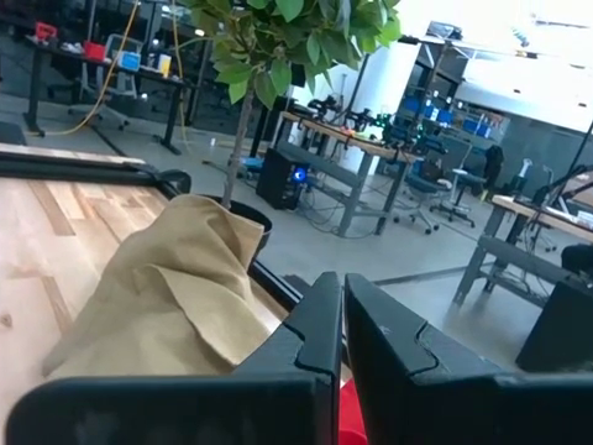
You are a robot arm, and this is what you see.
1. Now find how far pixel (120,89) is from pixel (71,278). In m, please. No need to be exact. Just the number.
4.5
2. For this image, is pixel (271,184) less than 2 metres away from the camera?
no
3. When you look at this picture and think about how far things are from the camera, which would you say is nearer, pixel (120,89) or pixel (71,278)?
pixel (71,278)
